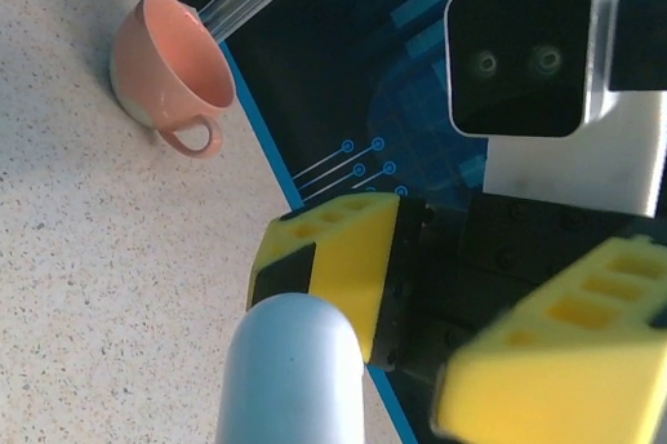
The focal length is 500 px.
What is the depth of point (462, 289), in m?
0.170
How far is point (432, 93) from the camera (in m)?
0.643
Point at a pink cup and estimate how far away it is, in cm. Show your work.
Location: (170, 74)
Edges: (118, 33), (224, 108)
Size in the image = √((224 − 118)² + (108 − 33)²) = 130 px
Physical size ≈ 11.1 cm
Distance = focal length × physical size / size in the image = 500 × 11.1 / 130 = 42.7 cm
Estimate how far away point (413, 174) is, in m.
0.677
